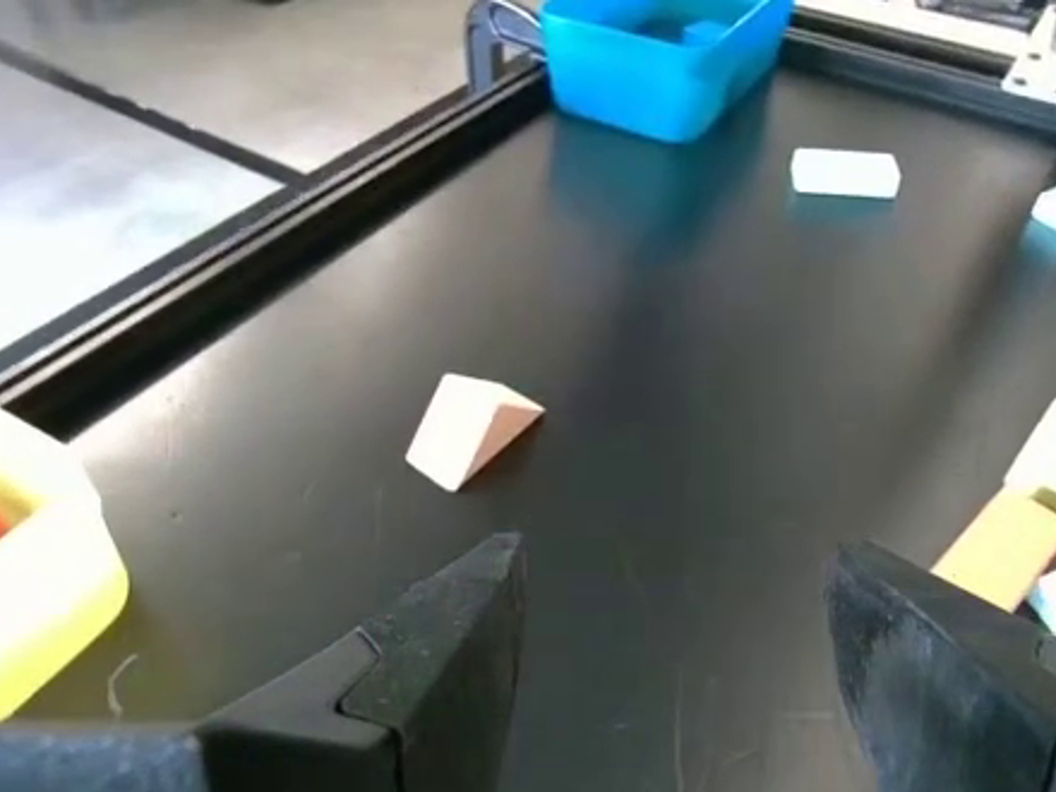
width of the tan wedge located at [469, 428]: 3.5 cm
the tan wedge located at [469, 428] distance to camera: 31.8 cm
